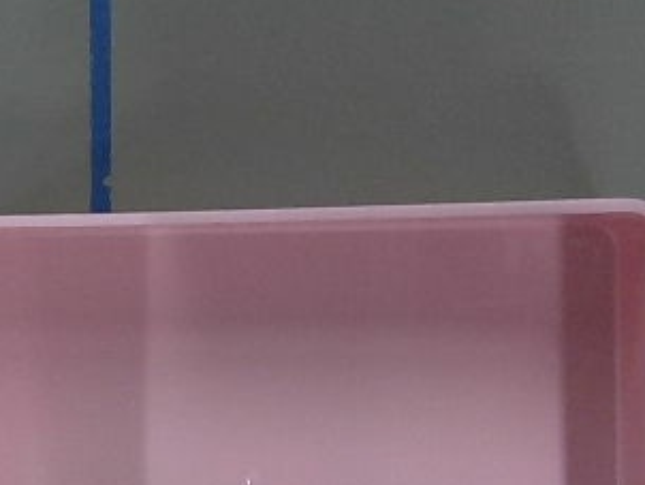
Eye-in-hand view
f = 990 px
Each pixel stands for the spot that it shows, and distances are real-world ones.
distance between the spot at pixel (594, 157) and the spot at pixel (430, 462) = 5.6 in
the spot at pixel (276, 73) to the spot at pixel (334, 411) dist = 5.8 in
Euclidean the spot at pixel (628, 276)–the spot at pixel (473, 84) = 3.9 in
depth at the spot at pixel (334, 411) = 16.8 in
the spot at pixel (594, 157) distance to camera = 15.8 in
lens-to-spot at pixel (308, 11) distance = 16.6 in
